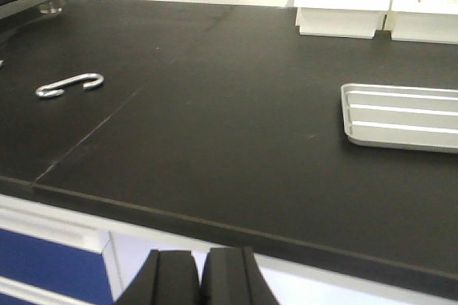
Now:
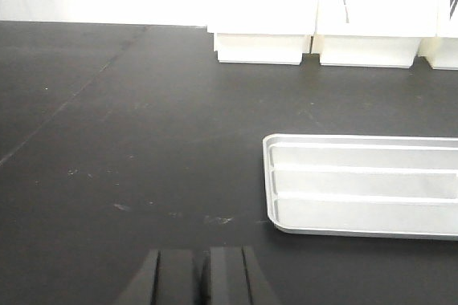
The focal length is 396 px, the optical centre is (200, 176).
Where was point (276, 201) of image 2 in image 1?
[350, 126]
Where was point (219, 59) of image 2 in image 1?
[301, 32]
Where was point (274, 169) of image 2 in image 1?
[349, 107]
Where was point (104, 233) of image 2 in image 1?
[218, 138]
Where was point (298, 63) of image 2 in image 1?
[371, 37]
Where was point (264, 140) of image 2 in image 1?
[342, 87]
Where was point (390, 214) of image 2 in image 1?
[443, 139]
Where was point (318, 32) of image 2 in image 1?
[392, 9]
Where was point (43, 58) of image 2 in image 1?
[150, 27]
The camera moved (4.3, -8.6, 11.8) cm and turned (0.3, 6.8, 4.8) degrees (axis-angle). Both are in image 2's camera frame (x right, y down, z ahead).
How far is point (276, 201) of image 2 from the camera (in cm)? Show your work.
Same point in image 1: (350, 126)
Lens distortion: small
Corrected for the turn = (350, 126) rotated by (-0.3, -6.8, -4.8) degrees = (294, 120)
Shift in y = 120 - 201 = -81 px
Pixels from centre = 120 - 176 = -56 px
Depth = (focal length × move down - pixels from centre × move ahead) / shift = (396 × (-8.6) - (-56) × 11.8) / (-81) = (-3405.6 - (-660.8)) / (-81) = -2744.8 / (-81) = 33.9 cm
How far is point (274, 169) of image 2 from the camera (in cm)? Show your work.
Same point in image 1: (349, 107)
Lens distortion: small
Corrected for the turn = (349, 107) rotated by (-0.3, -6.8, -4.8) degrees = (291, 102)
Shift in y = 102 - 169 = -67 px
Pixels from centre = 102 - 176 = -74 px
Depth = (focal length × move down - pixels from centre × move ahead) / shift = (396 × (-8.6) - (-74) × 11.8) / (-67) = (-3405.6 - (-873.2)) / (-67) = -2532.4 / (-67) = 37.8 cm
